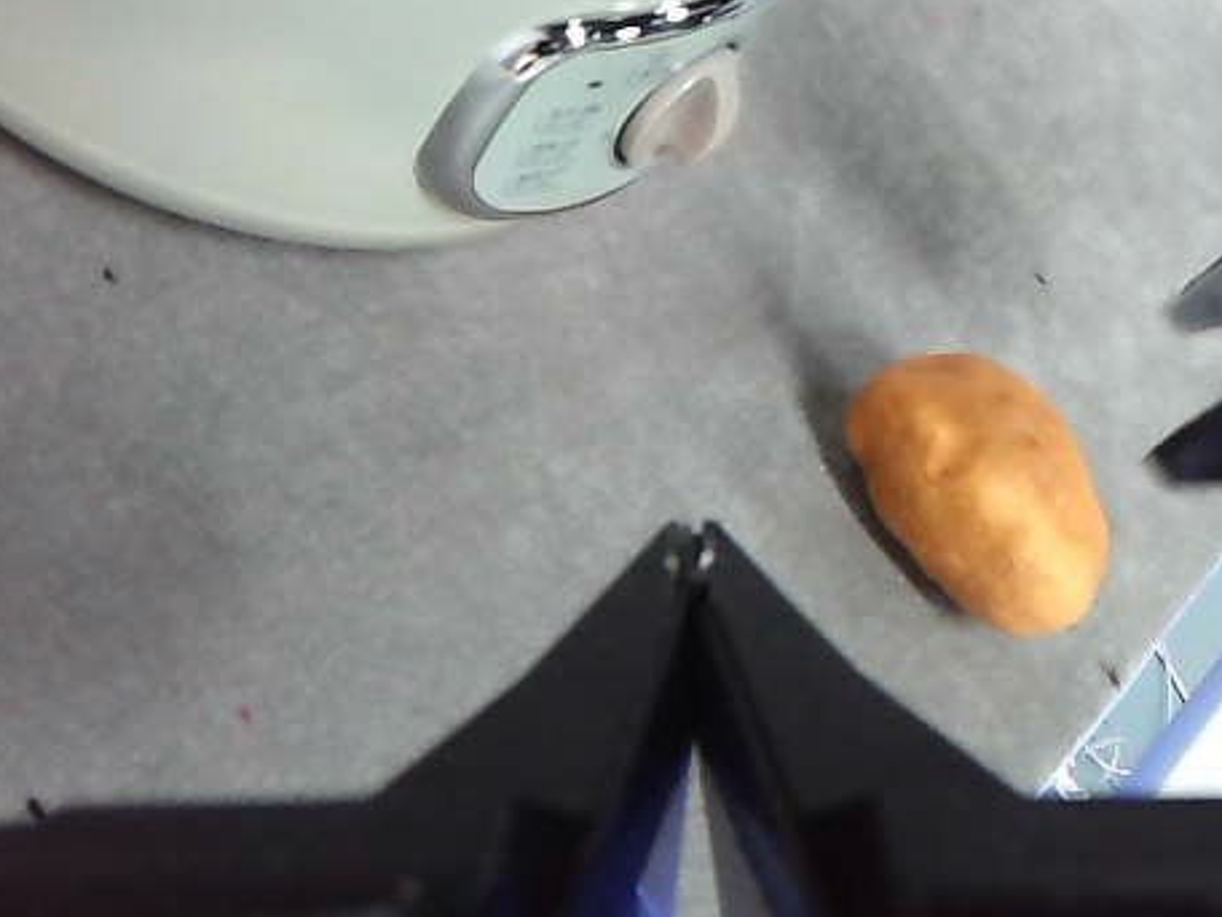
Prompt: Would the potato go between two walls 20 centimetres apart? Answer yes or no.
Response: yes

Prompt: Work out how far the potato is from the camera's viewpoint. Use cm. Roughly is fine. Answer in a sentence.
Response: It's about 36 centimetres away.

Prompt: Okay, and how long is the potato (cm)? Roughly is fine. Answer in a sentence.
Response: I make the potato about 9 centimetres.

